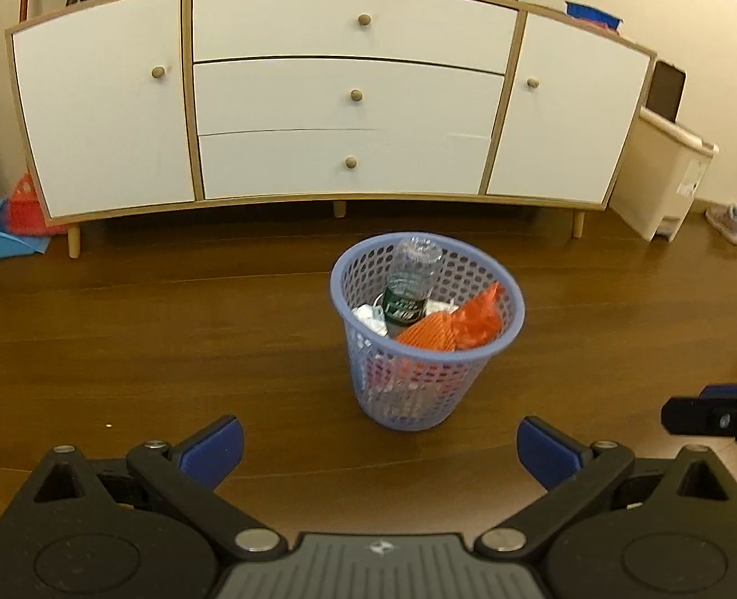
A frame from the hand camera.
the beige pedal bin at [669, 179] distance from lens - 102.0cm
farther one between the spot at [333, 16] and the spot at [626, 202] - the spot at [626, 202]
the spot at [526, 587] z-depth - 4.7cm
range the spot at [53, 477] to the beige pedal bin at [669, 179] - 143.9cm
the spot at [53, 477] observed depth - 6.9cm
